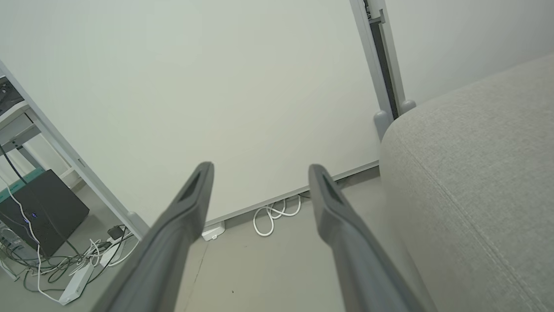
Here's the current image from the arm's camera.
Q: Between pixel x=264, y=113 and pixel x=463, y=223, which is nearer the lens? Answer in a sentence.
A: Out of pixel x=463, y=223 and pixel x=264, y=113, closest to the camera is pixel x=463, y=223.
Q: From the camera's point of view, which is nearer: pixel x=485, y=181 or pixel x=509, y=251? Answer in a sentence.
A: When pixel x=485, y=181 and pixel x=509, y=251 are compared by distance to the camera, the closer is pixel x=509, y=251.
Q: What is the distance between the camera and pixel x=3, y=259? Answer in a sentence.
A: Pixel x=3, y=259 appears at a camera distance of 150.0 cm.
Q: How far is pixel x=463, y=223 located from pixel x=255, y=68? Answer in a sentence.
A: Pixel x=255, y=68 lies at a distance from pixel x=463, y=223 of about 57.3 cm.
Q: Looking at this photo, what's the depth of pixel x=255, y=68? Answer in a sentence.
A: Relative to the camera, pixel x=255, y=68 sits at a depth of 66.5 cm.
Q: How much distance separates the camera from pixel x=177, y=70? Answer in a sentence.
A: The range from the camera to pixel x=177, y=70 is 66.1 cm.
